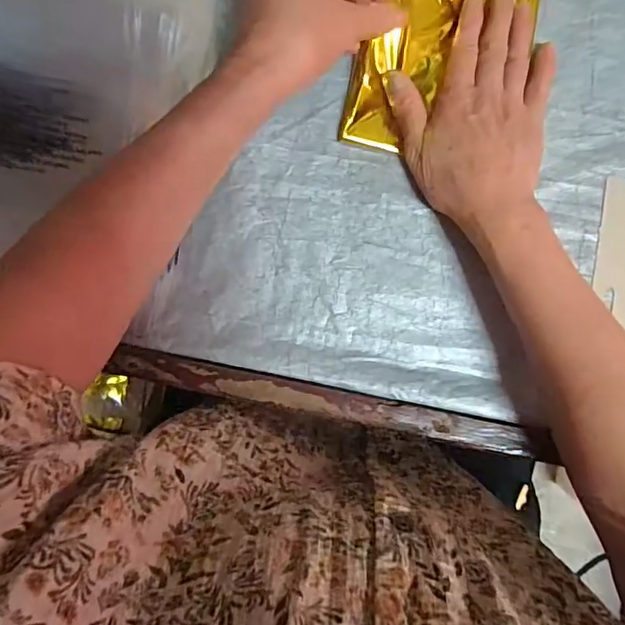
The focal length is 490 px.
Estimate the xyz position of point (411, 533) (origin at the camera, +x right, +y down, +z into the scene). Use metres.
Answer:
(0.052, 0.113, 0.273)

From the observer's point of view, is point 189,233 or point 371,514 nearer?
point 371,514

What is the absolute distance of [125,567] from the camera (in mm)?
219

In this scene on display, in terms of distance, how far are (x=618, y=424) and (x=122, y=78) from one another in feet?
1.273

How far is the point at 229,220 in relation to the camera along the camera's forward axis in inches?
14.40

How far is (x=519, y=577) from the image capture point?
10.86 inches

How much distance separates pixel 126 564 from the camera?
0.720ft

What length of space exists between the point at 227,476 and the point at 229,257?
0.154 m

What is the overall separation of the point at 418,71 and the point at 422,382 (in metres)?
0.233

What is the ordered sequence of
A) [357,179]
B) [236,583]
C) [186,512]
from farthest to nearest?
1. [357,179]
2. [186,512]
3. [236,583]

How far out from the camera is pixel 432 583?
9.67 inches

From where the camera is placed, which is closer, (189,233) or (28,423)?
(28,423)

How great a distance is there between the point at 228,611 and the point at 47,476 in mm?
96

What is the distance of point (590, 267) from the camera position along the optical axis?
1.197ft

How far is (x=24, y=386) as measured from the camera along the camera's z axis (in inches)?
9.87

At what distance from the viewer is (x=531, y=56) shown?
1.165ft

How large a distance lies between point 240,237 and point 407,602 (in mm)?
246

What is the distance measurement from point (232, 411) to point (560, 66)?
0.355m

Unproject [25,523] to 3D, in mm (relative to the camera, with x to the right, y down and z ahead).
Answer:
(-114, 82, 208)

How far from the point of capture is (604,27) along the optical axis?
0.358 metres

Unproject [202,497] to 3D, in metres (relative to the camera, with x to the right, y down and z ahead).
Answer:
(-0.058, 0.095, 0.273)

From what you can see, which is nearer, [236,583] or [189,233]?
[236,583]

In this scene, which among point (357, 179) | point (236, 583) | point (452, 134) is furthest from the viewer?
point (357, 179)
